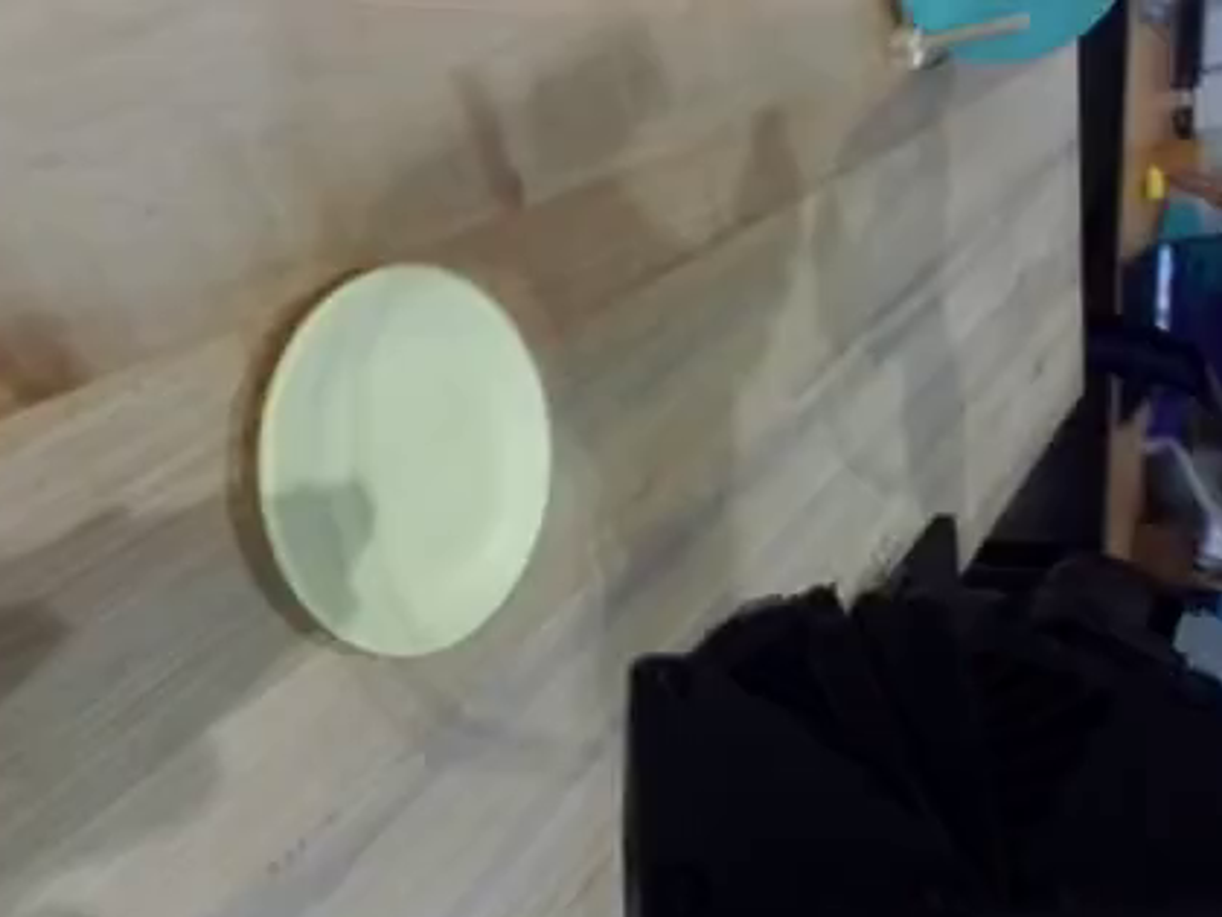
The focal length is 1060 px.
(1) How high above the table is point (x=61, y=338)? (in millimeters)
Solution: Its height is 0 mm.
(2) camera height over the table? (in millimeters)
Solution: The camera is at 237 mm.
